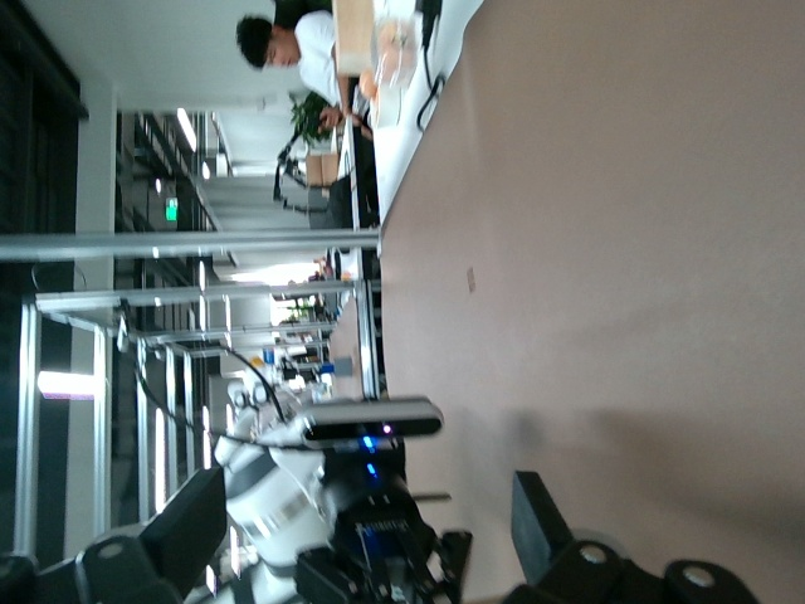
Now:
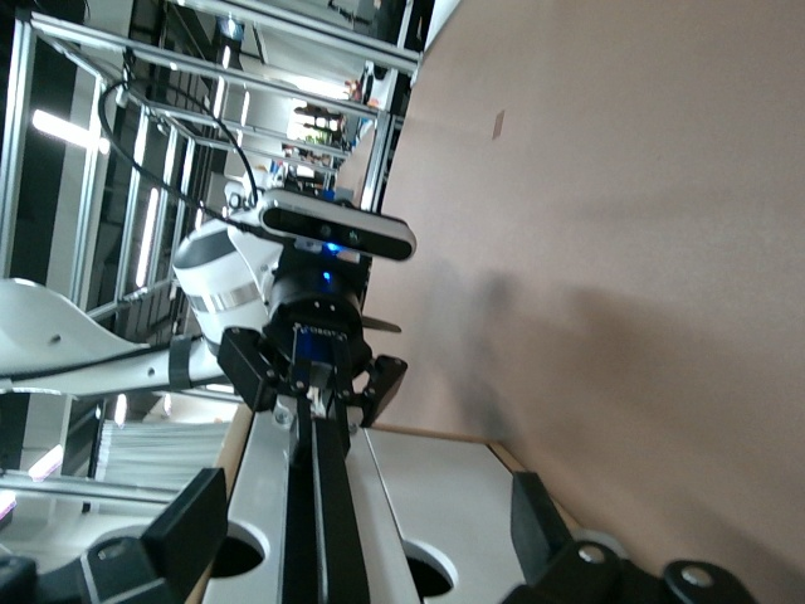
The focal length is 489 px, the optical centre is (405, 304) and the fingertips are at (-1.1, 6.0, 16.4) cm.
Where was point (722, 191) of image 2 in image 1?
[681, 307]
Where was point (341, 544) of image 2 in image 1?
out of view
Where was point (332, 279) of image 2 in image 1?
[377, 471]
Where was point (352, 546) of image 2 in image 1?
out of view
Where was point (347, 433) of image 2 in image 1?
out of view
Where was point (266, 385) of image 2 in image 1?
[351, 601]
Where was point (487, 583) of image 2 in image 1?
out of view
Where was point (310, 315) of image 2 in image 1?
[367, 513]
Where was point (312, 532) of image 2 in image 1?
out of view
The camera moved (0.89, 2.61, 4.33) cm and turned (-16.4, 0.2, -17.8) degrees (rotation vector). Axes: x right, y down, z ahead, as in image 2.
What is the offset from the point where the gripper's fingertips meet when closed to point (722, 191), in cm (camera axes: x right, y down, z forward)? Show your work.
Match in image 1: (681, 307)
Lens distortion: small
Without the rotation = (681, 307) rotated by (16.4, -0.2, 17.8) degrees = (690, 253)
Shift in y = 253 - 191 = 62 px
Pixels from centre = 253 - 304 = -51 px
Depth = (focal length * move down - pixels from centre * move ahead) / shift = (489 * 2.61 - (-51) * 4.33) / 62 = (1276.29 - (-220.83)) / 62 = 1497.12 / 62 = 24.1 cm
Right of the camera ~ 15.8 cm
Down from the camera ~ -5.6 cm
From the fingertips = (right, down, depth) - fingertips = (15.8, -5.6, 24.1) - (-1.1, 6.0, 16.4) = (16.9, -11.6, 7.7) cm
Between the fingers? no
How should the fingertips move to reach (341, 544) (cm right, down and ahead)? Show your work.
Match in image 1: out of view, so can't triangulate
Depth by eye ~ 15.5 cm
Right of the camera = (x - centre x) * depth / focal length = (341 - 405) * 15.5 / 489 = -2.0 cm
Down from the camera = (y - centre y) * depth / focal length = (544 - 304) * 15.5 / 489 = 7.6 cm
From the fingertips = (right, down, depth) - fingertips = (-2.0, 7.6, 15.5) - (-1.1, 6.0, 16.4) = (-0.9, 1.6, -0.9) cm
Between the fingers? maybe
